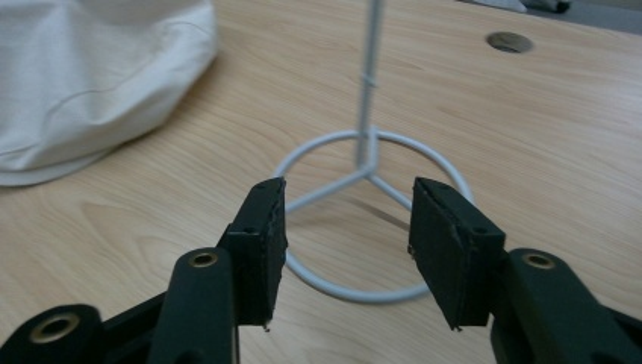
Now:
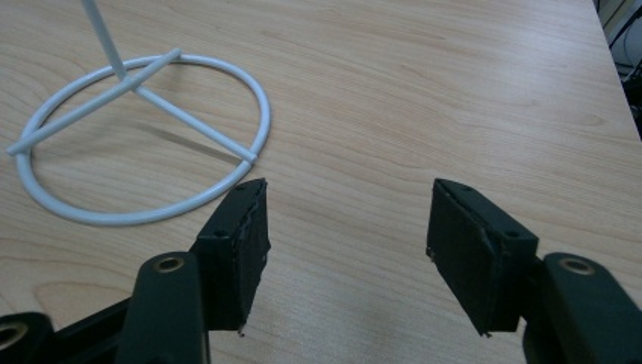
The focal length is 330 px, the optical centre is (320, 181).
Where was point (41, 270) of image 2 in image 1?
[306, 335]
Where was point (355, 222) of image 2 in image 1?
hidden
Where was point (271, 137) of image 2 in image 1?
hidden
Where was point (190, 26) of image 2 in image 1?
[372, 98]
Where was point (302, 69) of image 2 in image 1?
[487, 152]
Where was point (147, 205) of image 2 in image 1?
[379, 284]
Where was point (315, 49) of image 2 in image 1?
[495, 130]
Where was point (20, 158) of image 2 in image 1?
hidden
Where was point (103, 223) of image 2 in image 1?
[348, 298]
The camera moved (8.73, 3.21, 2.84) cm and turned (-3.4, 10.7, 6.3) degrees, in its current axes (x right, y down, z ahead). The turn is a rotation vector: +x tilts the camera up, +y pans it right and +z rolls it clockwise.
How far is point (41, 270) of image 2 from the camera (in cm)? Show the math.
Match in image 1: (306, 335)
Lens distortion: small
Corrected for the turn = (306, 335) rotated by (3.4, -10.7, -6.3) degrees = (260, 319)
Parallax in x = 260 - 41 = 219 px
Pixels from centre = 260 - 320 = -60 px
Depth = (focal length · move right - pixels from centre · move ahead) / parallax = (330 · 8.73 - (-60) · 2.84) / 219 = (2880.9 - (-170.4)) / 219 = 3051.3 / 219 = 13.9 cm
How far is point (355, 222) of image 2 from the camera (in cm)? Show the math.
Match in image 1: hidden, so can't triangulate
Depth by eye ≈ 16.0 cm
